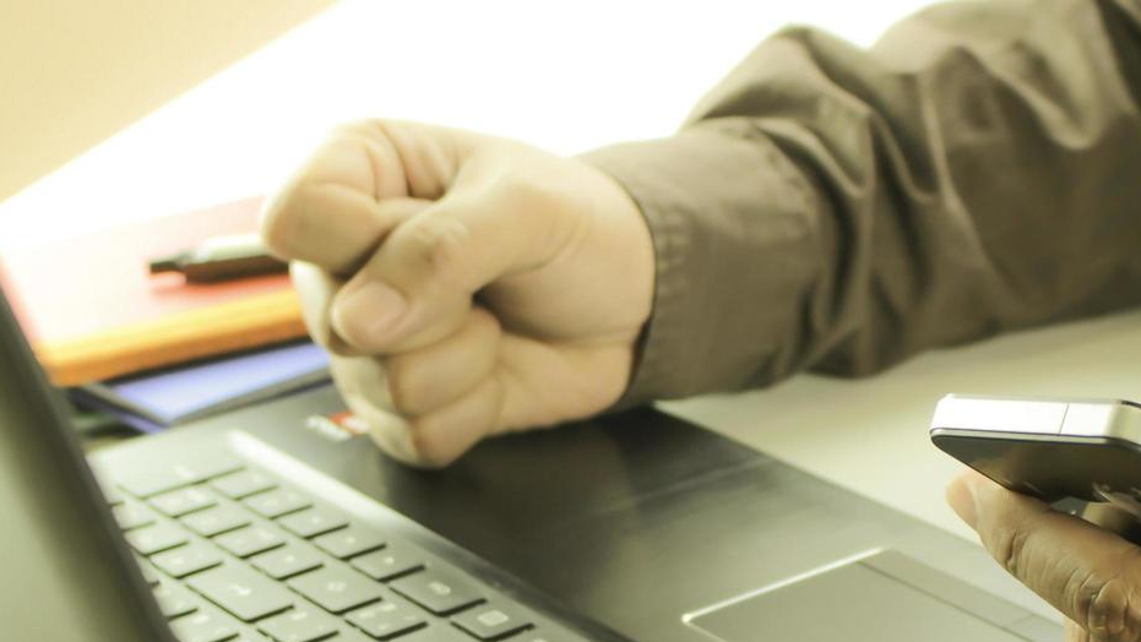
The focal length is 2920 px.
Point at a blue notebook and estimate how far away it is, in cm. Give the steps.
Location: (210, 385)
Opposite edges: (81, 398), (329, 362)
Apparent span = sqrt((329 - 81)^2 + (398 - 362)^2) = 251 px
Actual span ≈ 8.4 cm
Distance from the camera = focal length * actual span / apparent span = 2920 * 8.4 / 251 = 97.7 cm
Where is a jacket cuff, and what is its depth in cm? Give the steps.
Location: (716, 257)
Opposite edges: (716, 120), (718, 390)
Apparent span = sqrt((718 - 716)^2 + (390 - 120)^2) = 270 px
Actual span ≈ 9.0 cm
Distance from the camera = focal length * actual span / apparent span = 2920 * 9.0 / 270 = 97.3 cm
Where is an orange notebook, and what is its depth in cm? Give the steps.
Location: (139, 306)
Opposite edges: (6, 298), (293, 293)
Apparent span = sqrt((293 - 6)^2 + (298 - 293)^2) = 287 px
Actual span ≈ 9.9 cm
Distance from the camera = focal length * actual span / apparent span = 2920 * 9.9 / 287 = 100.7 cm
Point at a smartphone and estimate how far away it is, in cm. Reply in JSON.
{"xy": [1114, 471], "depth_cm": 64.9}
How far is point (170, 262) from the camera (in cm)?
102.5
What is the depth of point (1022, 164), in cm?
103.0
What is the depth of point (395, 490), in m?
0.905
